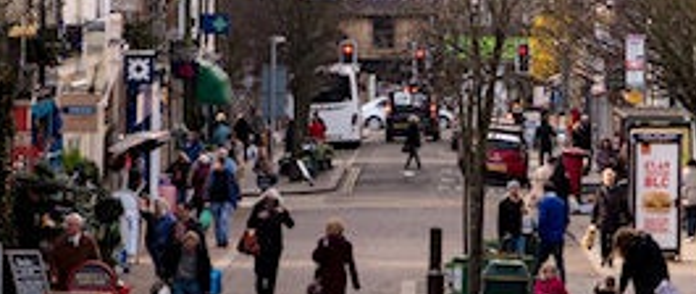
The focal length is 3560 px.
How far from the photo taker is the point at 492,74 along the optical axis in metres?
45.2

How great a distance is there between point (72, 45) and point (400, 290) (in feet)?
35.5

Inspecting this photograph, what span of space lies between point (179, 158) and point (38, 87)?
1639 cm

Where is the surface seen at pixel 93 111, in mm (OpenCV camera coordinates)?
(-4063, -565, 56692)

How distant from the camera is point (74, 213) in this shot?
46428 millimetres

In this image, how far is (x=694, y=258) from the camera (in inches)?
2215

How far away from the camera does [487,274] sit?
1637 inches

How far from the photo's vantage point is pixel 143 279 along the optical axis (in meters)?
53.7

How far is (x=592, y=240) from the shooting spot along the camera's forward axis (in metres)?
59.8

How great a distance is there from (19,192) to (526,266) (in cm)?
832

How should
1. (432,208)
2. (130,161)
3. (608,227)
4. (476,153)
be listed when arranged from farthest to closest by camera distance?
(432,208), (130,161), (608,227), (476,153)

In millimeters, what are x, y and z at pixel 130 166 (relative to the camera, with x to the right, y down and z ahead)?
(-3978, 360, 64889)

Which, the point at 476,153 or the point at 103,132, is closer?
the point at 476,153

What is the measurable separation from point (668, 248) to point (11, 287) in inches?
555

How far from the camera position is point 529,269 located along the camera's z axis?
43833 millimetres

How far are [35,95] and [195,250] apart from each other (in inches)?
548

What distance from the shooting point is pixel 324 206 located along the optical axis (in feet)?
256

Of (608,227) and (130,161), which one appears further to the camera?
(130,161)

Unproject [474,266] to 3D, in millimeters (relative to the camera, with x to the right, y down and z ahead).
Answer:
(1511, 1432, 42696)

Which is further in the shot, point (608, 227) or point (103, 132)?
point (103, 132)

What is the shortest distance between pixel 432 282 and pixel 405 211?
1319 inches

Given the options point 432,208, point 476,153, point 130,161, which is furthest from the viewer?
point 432,208

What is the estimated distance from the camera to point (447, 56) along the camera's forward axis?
208 ft
